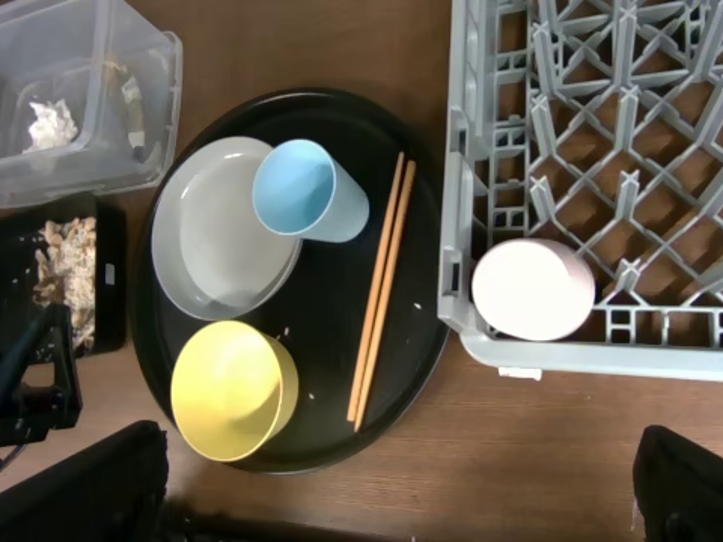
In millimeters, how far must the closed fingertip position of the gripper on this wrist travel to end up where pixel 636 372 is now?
284

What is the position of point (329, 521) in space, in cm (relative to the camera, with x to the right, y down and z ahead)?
(-2.7, 21.8, 42.7)

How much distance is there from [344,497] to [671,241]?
0.33 m

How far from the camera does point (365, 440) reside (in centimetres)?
40.4

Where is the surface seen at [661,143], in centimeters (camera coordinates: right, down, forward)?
(22.7, -9.6, 35.0)

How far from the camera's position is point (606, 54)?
1.219 ft

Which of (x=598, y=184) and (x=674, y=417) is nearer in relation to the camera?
(x=674, y=417)

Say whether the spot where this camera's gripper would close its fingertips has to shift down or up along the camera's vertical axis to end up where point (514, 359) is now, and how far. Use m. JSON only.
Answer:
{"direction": "down", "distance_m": 0.030}

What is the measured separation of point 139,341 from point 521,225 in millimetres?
406

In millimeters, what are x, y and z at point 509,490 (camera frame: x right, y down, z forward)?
(114, 168, 366)

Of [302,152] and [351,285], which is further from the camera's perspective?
[351,285]

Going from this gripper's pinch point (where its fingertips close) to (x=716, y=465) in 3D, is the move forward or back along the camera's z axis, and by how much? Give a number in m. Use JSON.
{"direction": "back", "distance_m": 0.025}

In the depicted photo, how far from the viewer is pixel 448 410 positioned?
396 mm

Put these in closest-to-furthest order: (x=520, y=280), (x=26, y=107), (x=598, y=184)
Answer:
(x=520, y=280)
(x=598, y=184)
(x=26, y=107)

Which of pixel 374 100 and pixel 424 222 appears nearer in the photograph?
pixel 424 222

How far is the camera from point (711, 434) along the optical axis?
0.32 meters

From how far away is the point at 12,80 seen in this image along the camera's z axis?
0.70 m

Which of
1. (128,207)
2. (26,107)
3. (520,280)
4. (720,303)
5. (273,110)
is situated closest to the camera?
(520,280)

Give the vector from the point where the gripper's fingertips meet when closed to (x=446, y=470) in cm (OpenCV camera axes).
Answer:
(6.2, 12.6, 29.5)

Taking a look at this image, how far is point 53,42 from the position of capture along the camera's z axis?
643 millimetres

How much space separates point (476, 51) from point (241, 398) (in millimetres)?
369

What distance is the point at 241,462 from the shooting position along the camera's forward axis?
460 mm

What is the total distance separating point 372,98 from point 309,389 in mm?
282

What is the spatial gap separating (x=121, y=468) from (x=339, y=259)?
1.242 ft

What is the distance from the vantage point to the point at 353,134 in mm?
472

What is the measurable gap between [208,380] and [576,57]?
1.397 feet

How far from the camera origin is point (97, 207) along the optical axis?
56.5cm
